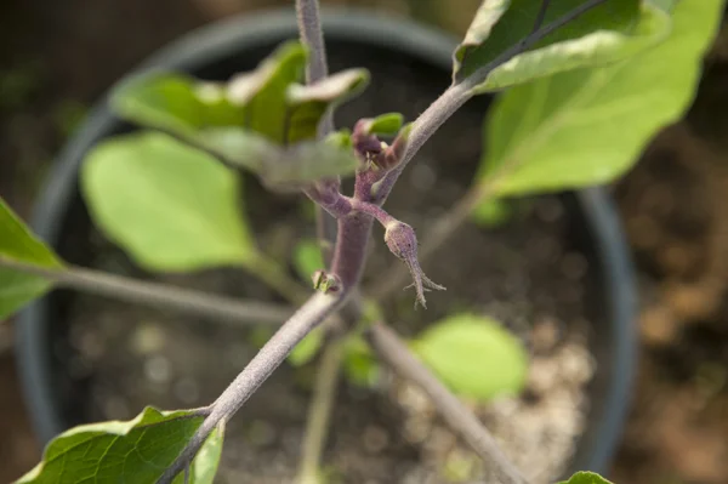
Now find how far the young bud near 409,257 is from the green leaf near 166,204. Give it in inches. 7.4
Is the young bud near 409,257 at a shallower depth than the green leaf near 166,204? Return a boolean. True
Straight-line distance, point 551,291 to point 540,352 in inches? 1.0
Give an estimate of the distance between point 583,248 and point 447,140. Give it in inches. 2.8
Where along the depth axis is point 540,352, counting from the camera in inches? 18.9
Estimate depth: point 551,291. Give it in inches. 19.1
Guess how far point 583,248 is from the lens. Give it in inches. 18.9
